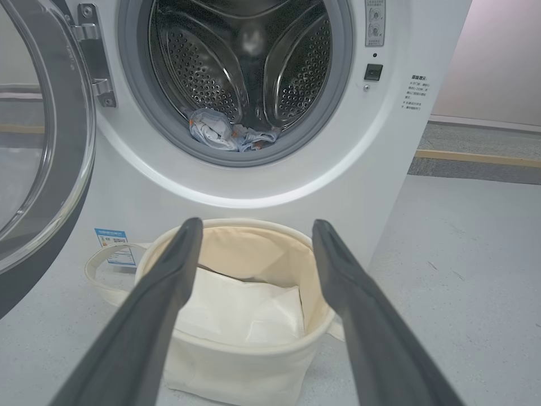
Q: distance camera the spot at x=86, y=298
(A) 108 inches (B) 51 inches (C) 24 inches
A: (C)
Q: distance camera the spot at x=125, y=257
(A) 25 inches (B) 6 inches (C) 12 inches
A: (A)
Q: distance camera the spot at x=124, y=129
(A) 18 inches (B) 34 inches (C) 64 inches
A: (A)
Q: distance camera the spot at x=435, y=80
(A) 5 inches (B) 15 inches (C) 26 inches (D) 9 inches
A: (B)
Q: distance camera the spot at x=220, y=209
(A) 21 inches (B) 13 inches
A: (A)
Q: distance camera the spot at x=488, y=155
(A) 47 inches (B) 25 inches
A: (A)
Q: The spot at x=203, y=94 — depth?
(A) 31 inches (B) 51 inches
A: (A)
